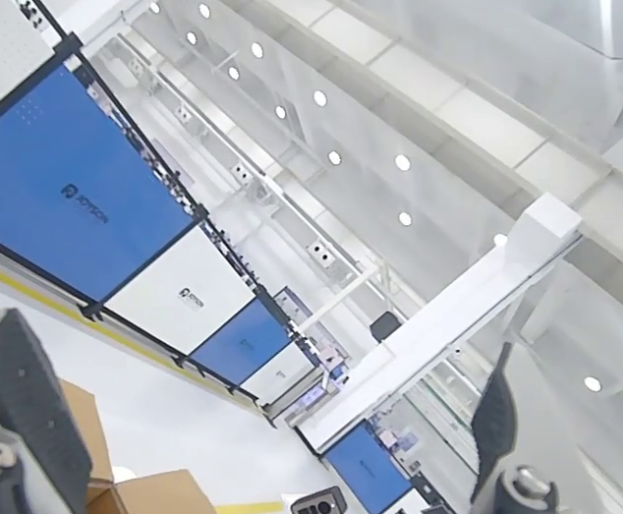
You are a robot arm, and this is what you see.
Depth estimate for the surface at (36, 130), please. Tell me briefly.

From the lens, the surface at (36, 130) is about 228.7 cm away.

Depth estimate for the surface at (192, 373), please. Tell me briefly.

From the lens, the surface at (192, 373) is about 448.2 cm away.

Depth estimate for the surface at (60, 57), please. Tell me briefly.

From the lens, the surface at (60, 57) is about 218.9 cm away.

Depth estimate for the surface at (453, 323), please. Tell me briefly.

From the lens, the surface at (453, 323) is about 612.2 cm away.

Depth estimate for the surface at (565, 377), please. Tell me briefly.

From the lens, the surface at (565, 377) is about 679.6 cm away.

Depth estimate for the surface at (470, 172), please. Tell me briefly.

From the lens, the surface at (470, 172) is about 608.5 cm away.

